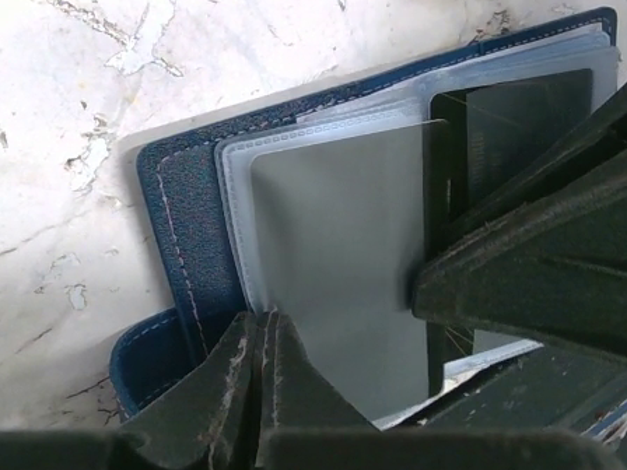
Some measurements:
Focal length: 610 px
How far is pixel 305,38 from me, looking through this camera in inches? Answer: About 5.7 inches
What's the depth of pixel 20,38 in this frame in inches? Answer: About 4.5 inches
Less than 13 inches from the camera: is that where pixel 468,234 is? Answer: Yep
